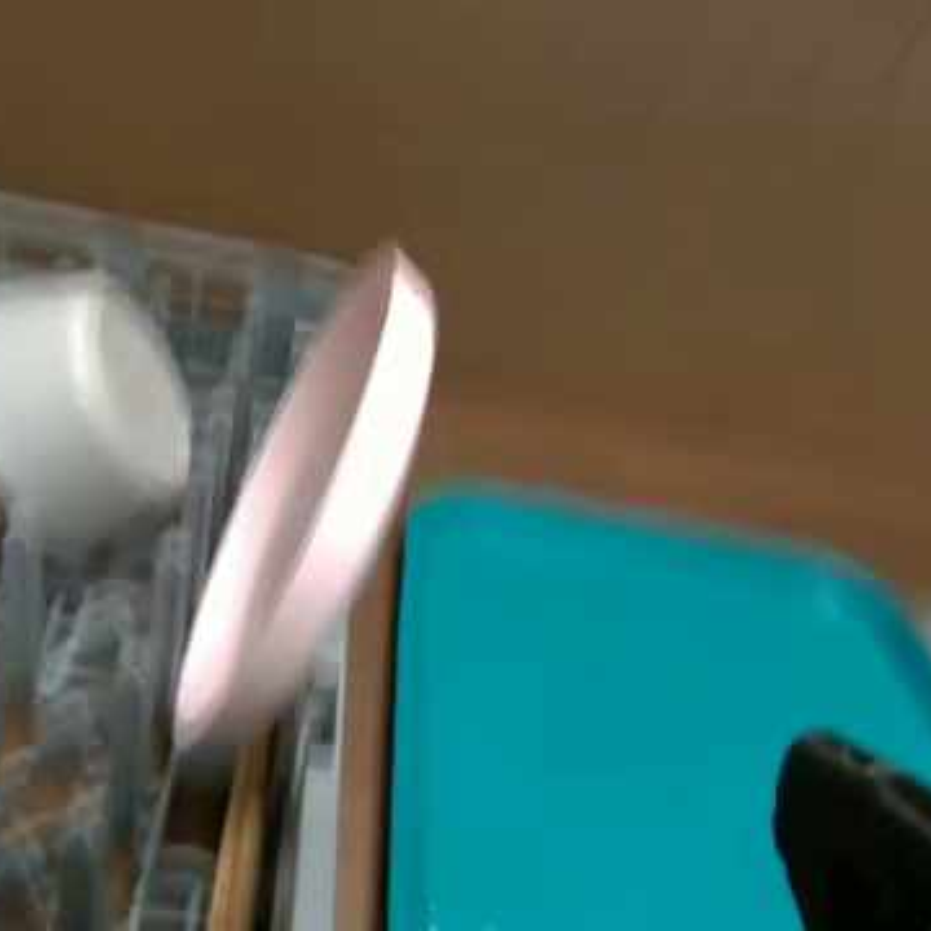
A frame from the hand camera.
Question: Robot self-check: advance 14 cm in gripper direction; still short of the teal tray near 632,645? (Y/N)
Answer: Y

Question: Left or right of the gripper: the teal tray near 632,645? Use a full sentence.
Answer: Aligning the TCP with the teal tray near 632,645 requires a shift to the right.

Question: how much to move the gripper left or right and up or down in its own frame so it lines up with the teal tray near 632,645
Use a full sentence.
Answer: Move the gripper 13.1 cm to the right and 20.2 cm down.

